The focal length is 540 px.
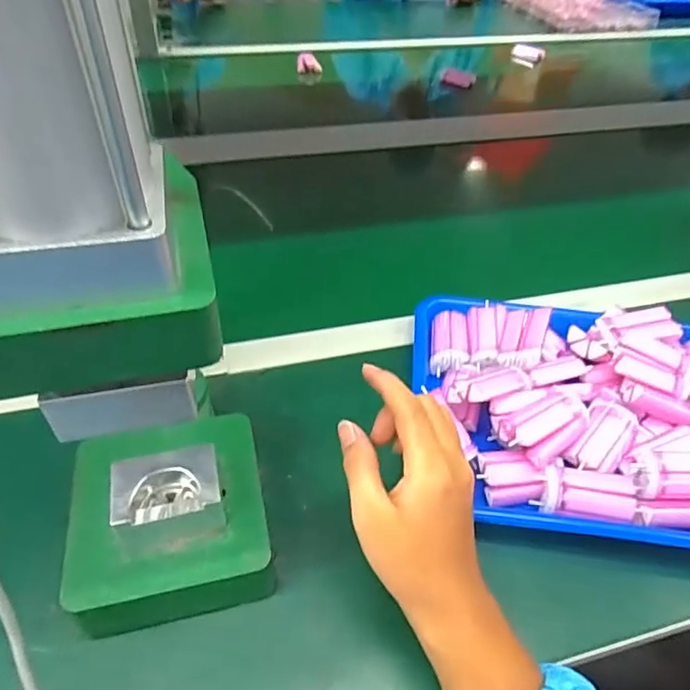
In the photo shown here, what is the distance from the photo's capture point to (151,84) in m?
1.186

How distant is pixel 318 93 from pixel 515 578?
5.613ft

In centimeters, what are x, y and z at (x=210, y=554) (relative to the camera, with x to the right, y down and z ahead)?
(-8.8, 13.6, 35.2)

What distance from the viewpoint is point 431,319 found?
0.544m

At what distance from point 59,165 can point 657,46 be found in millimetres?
2235

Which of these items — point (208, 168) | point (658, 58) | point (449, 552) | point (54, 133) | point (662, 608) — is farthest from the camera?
point (658, 58)

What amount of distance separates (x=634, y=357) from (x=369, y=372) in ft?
0.884

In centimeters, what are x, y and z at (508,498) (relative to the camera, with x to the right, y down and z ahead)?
(12.7, 11.9, 42.0)

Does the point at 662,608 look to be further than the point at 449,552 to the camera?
Yes

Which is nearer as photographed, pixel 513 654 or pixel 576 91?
pixel 513 654

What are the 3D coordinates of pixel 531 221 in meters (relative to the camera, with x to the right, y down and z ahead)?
(0.319, -0.212, 0.930)

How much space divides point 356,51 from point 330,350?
4.988 ft

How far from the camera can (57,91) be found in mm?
158

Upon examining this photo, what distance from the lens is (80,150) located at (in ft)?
0.567

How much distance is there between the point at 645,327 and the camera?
19.83 inches

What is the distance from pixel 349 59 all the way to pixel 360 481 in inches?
68.83

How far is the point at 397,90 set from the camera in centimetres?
183.0

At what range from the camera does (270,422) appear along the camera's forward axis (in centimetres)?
48.0

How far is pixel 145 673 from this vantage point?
0.341 metres

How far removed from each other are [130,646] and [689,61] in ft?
7.308

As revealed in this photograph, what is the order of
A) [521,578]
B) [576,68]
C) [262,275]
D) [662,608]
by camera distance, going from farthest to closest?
[576,68]
[262,275]
[521,578]
[662,608]

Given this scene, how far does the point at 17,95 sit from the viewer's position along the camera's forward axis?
0.153 metres

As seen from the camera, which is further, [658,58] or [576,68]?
[576,68]
